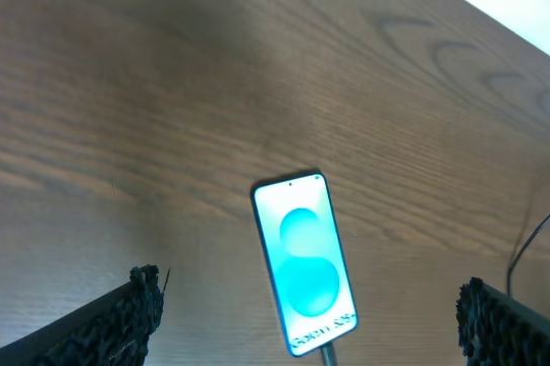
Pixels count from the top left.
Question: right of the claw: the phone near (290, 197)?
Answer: no

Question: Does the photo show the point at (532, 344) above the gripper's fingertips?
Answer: no

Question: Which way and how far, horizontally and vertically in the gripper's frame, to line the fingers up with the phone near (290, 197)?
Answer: left: 17 mm, then down: 72 mm

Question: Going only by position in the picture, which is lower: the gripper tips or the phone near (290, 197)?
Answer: the gripper tips

